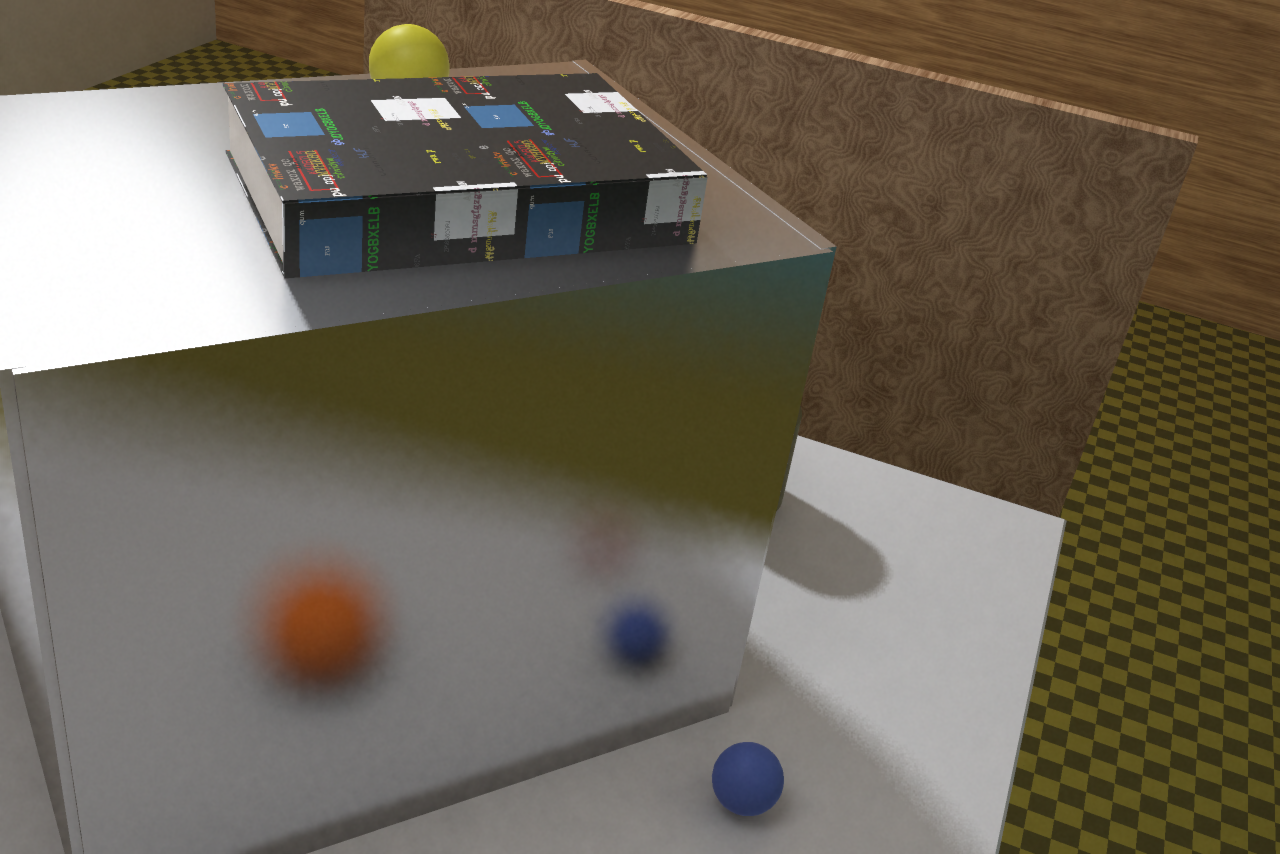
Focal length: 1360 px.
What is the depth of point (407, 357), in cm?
56.1
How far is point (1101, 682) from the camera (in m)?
2.27
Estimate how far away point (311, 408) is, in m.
0.55
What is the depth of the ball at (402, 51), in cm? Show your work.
Actual size ≈ 3.9 cm
Endpoints: (370, 52), (445, 50)
Apparent size = √((445 − 370)² + (52 − 50)²) = 75 px
Depth = focal length × actual size ÷ apparent size = 1360 × 3.9 ÷ 75 = 70.7 cm
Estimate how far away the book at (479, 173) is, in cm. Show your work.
Actual size ≈ 21.1 cm
Endpoints: (239, 181), (699, 167)
Apparent size = √((699 − 239)² + (181 − 167)²) = 460 px
Depth = focal length × actual size ÷ apparent size = 1360 × 21.1 ÷ 460 = 62.4 cm
